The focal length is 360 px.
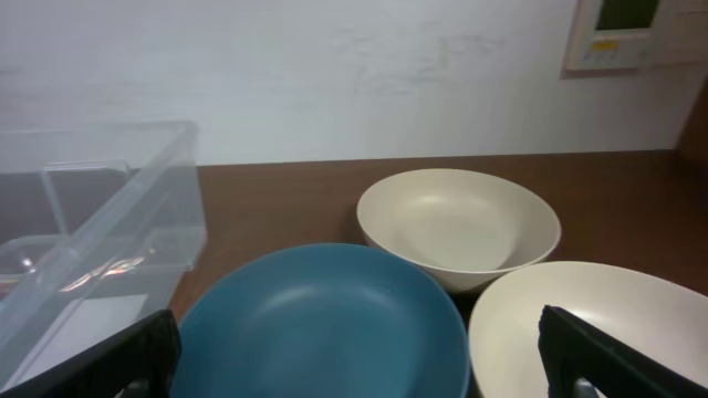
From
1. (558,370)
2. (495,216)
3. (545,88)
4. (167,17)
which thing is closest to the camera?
(558,370)

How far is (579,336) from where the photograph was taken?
0.255ft

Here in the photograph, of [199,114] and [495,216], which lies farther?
[199,114]

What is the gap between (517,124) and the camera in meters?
0.596

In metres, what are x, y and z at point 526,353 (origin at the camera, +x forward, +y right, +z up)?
(0.276, 0.136, -0.121)

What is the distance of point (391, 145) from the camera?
24.21 inches

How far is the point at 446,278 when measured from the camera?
0.309 meters

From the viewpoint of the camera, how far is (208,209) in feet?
1.597

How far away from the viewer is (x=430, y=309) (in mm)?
274

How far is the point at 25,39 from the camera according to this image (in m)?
0.533

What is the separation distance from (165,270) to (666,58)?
742 mm

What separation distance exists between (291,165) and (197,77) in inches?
7.85

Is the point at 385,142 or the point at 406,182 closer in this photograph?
the point at 406,182

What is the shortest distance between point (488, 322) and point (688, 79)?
0.584m

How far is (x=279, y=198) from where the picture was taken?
1.673 feet

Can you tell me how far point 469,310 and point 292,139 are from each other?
407 millimetres

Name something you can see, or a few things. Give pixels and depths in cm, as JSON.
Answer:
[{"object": "blue bowl", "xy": [321, 325], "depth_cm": 30.9}]

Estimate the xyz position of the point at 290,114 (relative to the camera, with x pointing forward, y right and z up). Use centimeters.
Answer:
(58.9, -9.9, 13.7)
